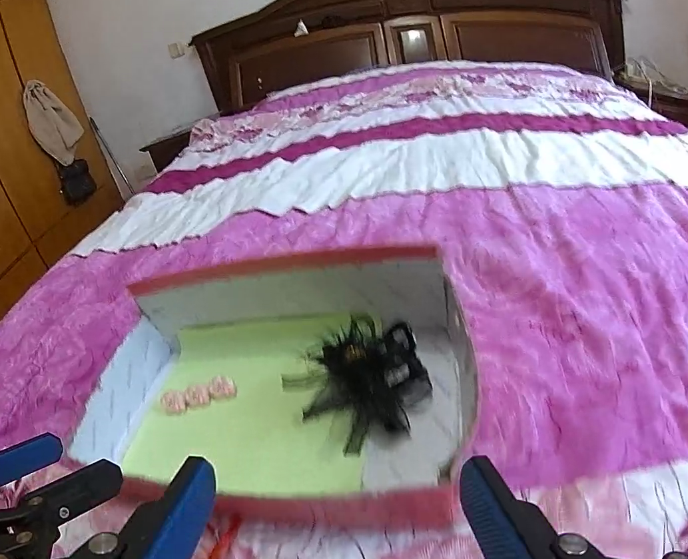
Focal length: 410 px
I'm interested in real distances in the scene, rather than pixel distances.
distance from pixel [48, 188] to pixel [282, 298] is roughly seven feet
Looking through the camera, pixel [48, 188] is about six feet away.
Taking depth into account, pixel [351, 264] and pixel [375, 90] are four feet apart.
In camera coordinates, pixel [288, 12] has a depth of five feet.
